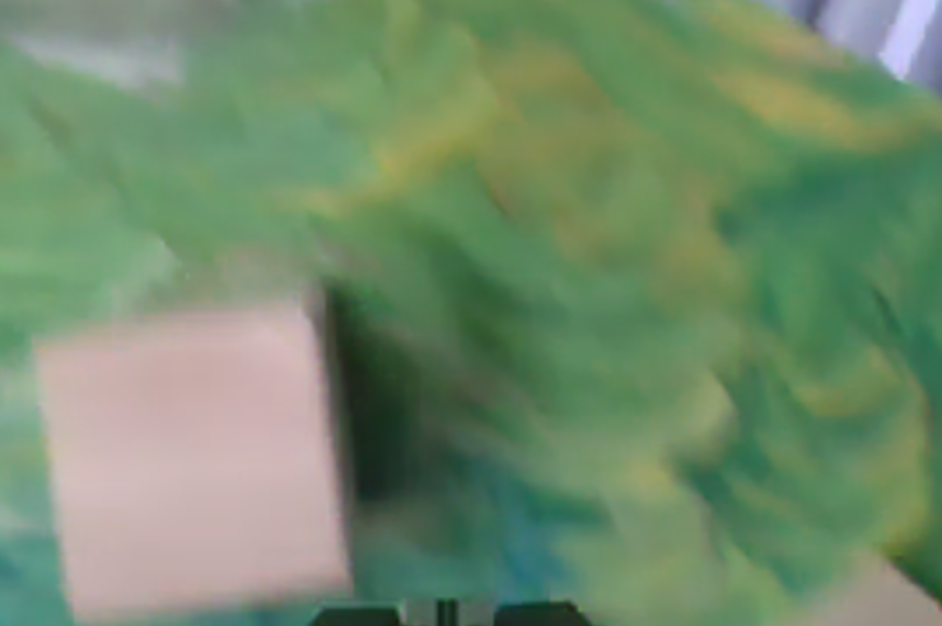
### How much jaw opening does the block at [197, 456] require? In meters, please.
0.062

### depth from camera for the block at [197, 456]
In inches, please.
13.5

